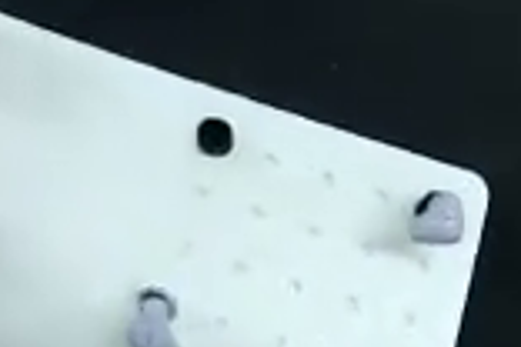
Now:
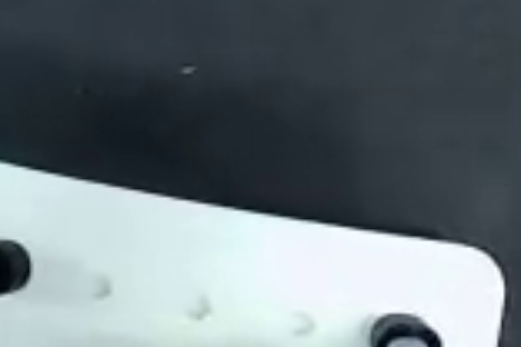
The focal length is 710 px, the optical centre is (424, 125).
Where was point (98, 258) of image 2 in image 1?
[278, 144]
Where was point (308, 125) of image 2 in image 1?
[397, 101]
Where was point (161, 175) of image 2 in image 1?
[316, 112]
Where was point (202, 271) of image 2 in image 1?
[335, 159]
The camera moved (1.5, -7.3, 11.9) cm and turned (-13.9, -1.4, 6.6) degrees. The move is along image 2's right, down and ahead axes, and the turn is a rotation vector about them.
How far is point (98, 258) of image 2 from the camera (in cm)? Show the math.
Same point in image 1: (278, 144)
Lens distortion: too large to triangulate
Depth ≈ 12.5 cm
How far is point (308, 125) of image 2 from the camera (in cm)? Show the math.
Same point in image 1: (397, 101)
Lens distortion: small
Corrected for the turn = (397, 101) rotated by (13.9, 1.4, -6.6) degrees = (401, -73)
Parallax in y = -73 - 125 = -198 px
Pixels from centre = -73 - 125 = -198 px
Depth = (focal length * move down - pixels from centre * move ahead) / parallax = (710 * (-7.3) - (-198) * 11.9) / (-198) = (-5183 - (-2356.2)) / (-198) = -2826.8 / (-198) = 14.3 cm
